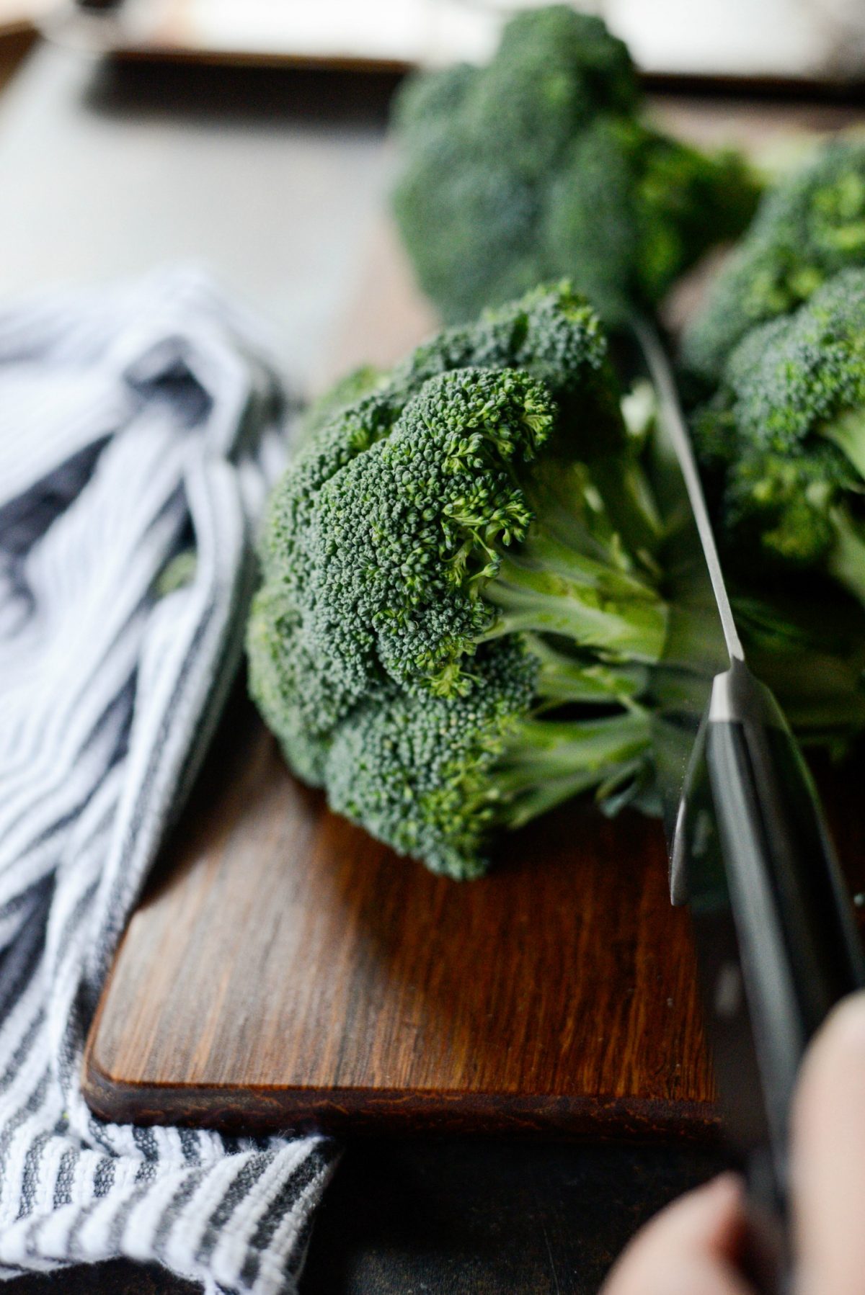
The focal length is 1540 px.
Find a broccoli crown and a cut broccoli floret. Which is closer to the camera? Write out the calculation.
Broccoli crown: at (466, 584), depth ≈ 34.7 cm
Cut broccoli floret: at (554, 176), depth ≈ 48.7 cm
Compare the depths: 34.7 < 48.7
Closer to the camera: broccoli crown
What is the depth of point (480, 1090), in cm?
36.2
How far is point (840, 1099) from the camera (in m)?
0.258
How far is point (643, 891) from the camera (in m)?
0.393
